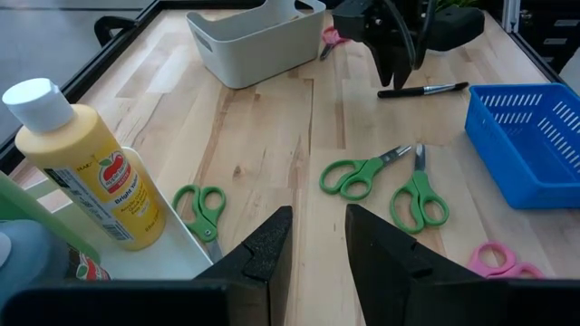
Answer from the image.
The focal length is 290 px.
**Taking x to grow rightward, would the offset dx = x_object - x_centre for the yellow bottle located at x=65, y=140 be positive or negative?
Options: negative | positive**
negative

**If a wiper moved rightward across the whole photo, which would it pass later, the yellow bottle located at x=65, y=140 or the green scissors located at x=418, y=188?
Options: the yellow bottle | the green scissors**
the green scissors

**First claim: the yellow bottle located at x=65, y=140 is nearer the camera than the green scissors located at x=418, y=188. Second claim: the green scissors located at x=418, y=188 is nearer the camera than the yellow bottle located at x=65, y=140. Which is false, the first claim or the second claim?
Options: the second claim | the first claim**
the second claim

